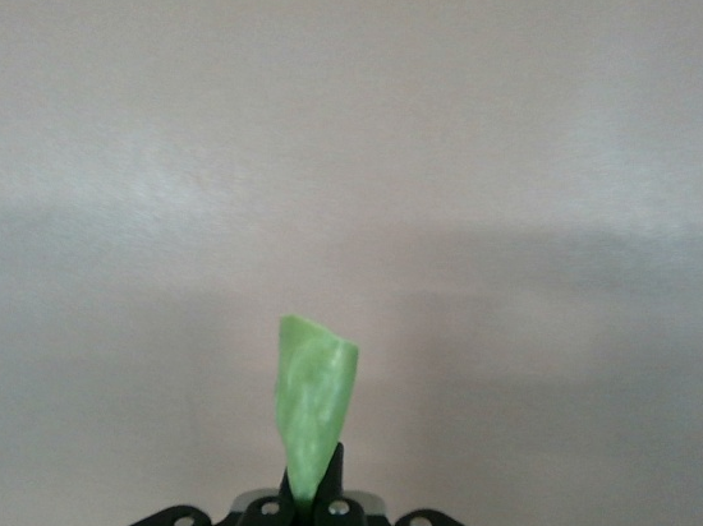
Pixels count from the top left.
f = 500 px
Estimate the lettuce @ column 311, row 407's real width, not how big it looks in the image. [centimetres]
Around 1.8 centimetres across.
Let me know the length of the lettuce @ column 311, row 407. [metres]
Probably 0.046 metres.
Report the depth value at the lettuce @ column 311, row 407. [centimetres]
The depth is 12.8 centimetres.
